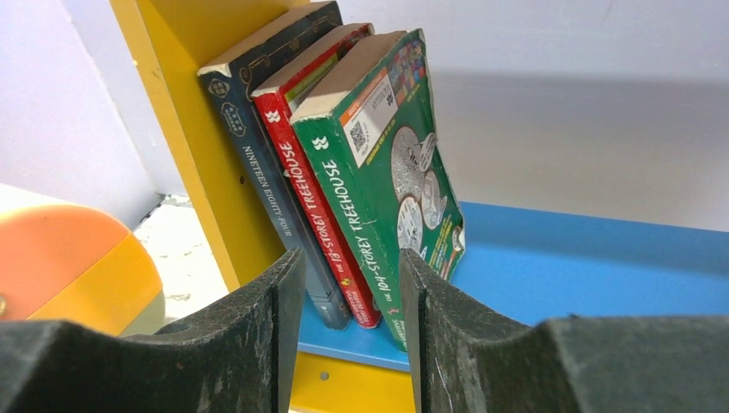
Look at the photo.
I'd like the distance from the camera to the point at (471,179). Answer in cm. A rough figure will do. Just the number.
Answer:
51
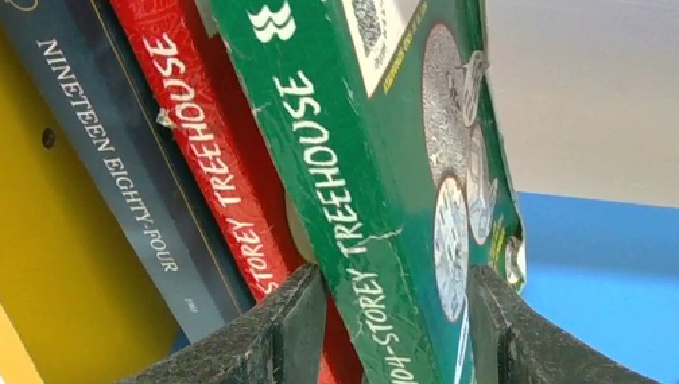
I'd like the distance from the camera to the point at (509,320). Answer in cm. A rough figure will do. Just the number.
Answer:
10
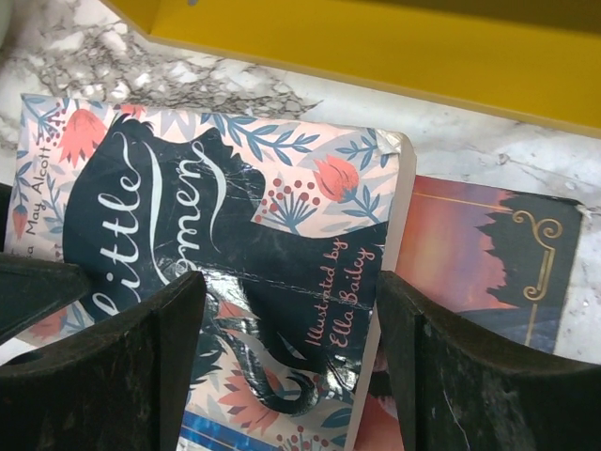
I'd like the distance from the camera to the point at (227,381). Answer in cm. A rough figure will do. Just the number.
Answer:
17
